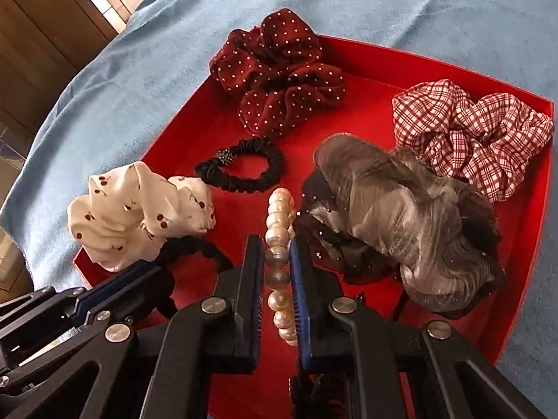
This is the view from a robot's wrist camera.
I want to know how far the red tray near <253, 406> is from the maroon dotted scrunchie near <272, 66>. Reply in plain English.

That's roughly 21.7 cm.

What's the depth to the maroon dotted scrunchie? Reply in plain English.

Estimated at 21.1 cm.

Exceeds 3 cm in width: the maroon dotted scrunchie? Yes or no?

yes

